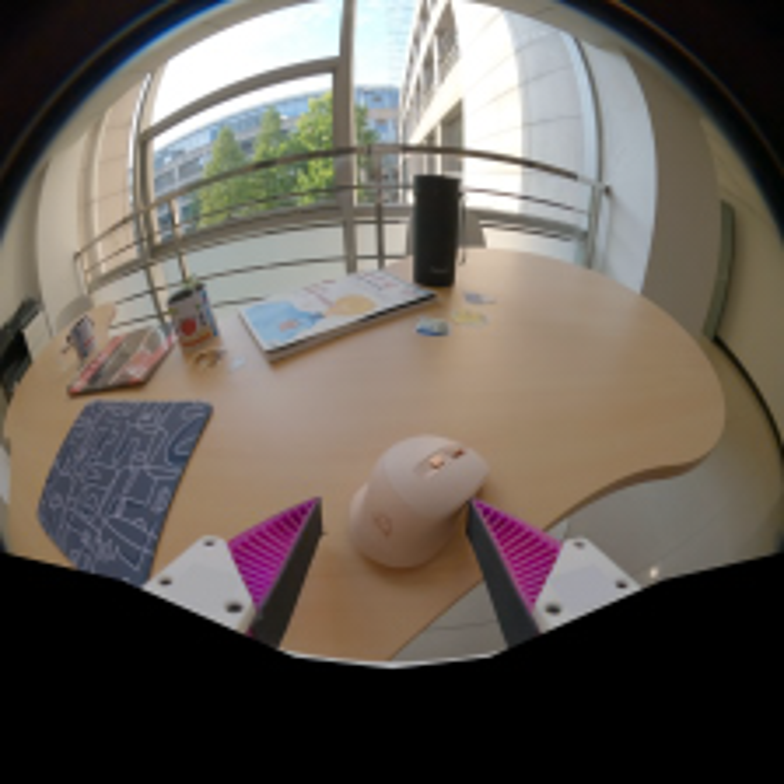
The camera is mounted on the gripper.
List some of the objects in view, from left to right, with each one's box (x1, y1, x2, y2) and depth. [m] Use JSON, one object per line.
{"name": "patterned pen cup", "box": [168, 284, 217, 346], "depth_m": 0.369}
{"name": "white book", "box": [242, 270, 434, 360], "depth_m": 0.418}
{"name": "beige computer mouse", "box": [350, 434, 486, 567], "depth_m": 0.168}
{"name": "black cylindrical speaker", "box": [413, 175, 458, 287], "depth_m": 0.447}
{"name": "small blue sticker", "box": [416, 318, 448, 336], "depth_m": 0.419}
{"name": "small yellow sticker", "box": [452, 308, 486, 326], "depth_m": 0.450}

